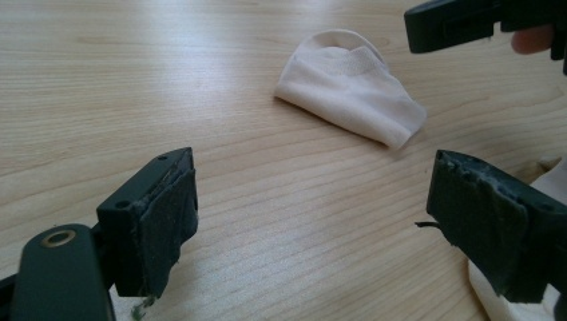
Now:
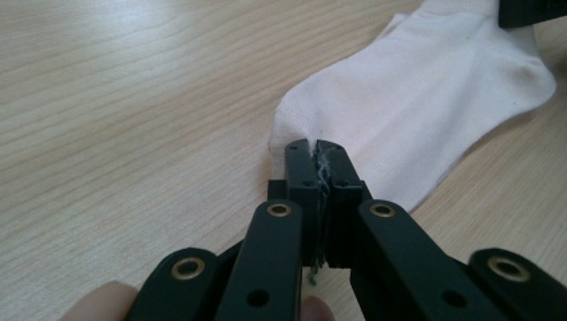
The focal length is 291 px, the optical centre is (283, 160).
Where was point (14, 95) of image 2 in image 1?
[246, 164]
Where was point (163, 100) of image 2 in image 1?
[358, 192]
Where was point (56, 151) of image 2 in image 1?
[282, 223]
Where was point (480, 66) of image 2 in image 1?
out of view
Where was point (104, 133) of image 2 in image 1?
[317, 213]
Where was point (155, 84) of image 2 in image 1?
[349, 176]
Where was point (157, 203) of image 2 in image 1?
[369, 293]
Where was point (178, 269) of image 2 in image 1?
on the gripper
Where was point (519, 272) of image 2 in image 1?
on the gripper
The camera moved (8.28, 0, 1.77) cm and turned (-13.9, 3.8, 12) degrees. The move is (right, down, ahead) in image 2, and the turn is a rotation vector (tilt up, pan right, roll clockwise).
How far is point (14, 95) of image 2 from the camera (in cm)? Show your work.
In image 1: (246, 164)
Lens distortion: small
Without the rotation = (246, 164) rotated by (13.9, -3.8, -12) degrees = (219, 102)
Parallax in x = 219 - 14 = 205 px
Pixels from centre = 219 - 283 = -64 px
Depth = (focal length * move right - pixels from centre * move ahead) / parallax = (291 * 8.28 - (-64) * 1.77) / 205 = (2409.48 - (-113.28)) / 205 = 2522.76 / 205 = 12.3 cm
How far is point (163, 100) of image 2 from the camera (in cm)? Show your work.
In image 1: (358, 192)
Lens distortion: small
Without the rotation = (358, 192) rotated by (13.9, -3.8, -12) degrees = (336, 107)
Parallax in x = 336 - 163 = 173 px
Pixels from centre = 336 - 283 = 53 px
Depth = (focal length * move right - pixels from centre * move ahead) / parallax = (291 * 8.28 - 53 * 1.77) / 173 = (2409.48 - 93.81) / 173 = 2315.67 / 173 = 13.4 cm
